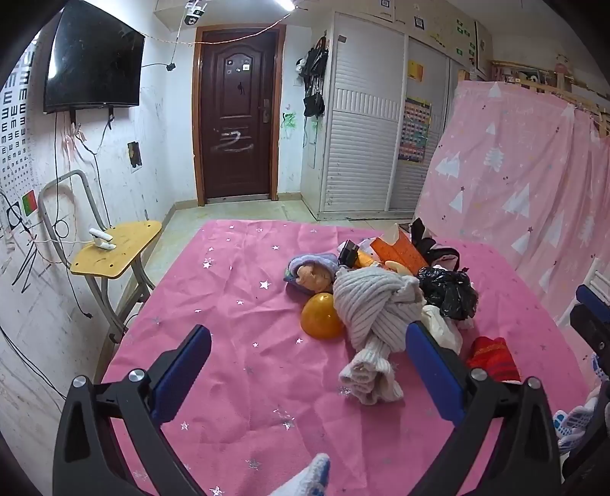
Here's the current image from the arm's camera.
range to the red knit hat at [492, 357]: 6.2 inches
closer to viewer the orange carton at [400, 250] vs the point at [148, 123]: The orange carton at [400, 250]
the pink star cloth at [248, 343] observed depth: 7.6 inches
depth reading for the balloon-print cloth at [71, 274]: Can't see any balloon-print cloth
orange ball (x, y): [322, 315]
